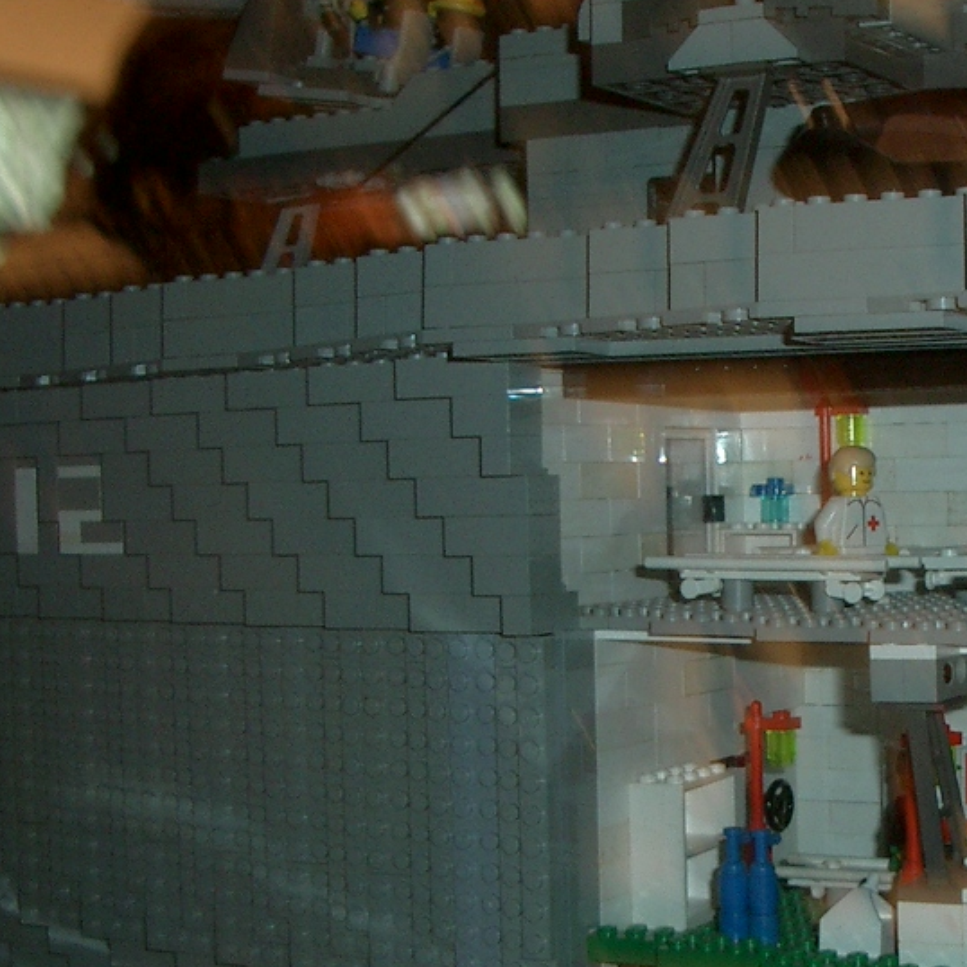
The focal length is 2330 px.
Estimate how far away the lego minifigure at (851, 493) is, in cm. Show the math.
Endpoints: (850, 445), (850, 553)
True span ≈ 2.7 cm
Span in pixels = 553 - 445 = 108 px
Depth = focal length · true span / span in pixels = 2330 · 2.7 / 108 = 58.2 cm
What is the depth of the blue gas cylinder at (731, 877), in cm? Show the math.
Endpoints: (733, 827), (734, 941)
True span ≈ 2.8 cm
Span in pixels = √((734 - 733)² + (941 - 827)²) = 114 px
Depth = focal length · true span / span in pixels = 2330 · 2.8 / 114 = 57.2 cm
